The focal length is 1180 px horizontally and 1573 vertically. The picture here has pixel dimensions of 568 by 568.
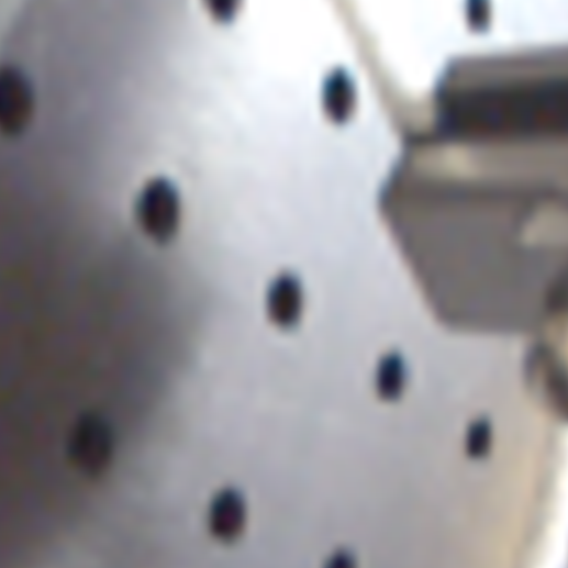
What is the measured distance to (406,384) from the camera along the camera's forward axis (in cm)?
18.6

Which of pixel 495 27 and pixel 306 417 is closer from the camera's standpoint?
pixel 306 417

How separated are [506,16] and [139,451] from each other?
0.089 m

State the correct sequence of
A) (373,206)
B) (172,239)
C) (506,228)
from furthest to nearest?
(373,206) > (172,239) > (506,228)

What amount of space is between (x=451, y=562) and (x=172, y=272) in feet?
0.231

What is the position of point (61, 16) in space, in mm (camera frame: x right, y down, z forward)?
(-27, -25, 140)

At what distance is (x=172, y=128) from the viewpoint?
0.152 m

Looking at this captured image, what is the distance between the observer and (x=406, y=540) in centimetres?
18.8

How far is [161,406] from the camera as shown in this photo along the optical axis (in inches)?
6.06

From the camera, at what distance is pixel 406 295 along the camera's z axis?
18.4cm

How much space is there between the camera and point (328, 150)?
0.561 feet

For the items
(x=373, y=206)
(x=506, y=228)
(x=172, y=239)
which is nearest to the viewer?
(x=506, y=228)

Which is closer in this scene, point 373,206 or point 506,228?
point 506,228

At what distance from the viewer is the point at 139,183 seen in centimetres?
15.0

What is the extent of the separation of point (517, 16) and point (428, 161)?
76mm

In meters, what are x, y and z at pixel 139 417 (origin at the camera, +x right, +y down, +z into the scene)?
(-0.019, 0.013, 0.151)

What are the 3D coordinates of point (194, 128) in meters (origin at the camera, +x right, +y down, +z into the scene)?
(-0.012, -0.016, 0.155)

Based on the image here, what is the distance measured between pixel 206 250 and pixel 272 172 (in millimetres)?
14

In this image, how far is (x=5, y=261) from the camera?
0.137 meters

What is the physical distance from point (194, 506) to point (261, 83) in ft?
0.147

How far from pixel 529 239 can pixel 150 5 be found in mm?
58

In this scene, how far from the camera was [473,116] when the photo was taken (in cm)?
13.7

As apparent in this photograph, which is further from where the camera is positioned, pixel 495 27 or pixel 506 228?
pixel 495 27
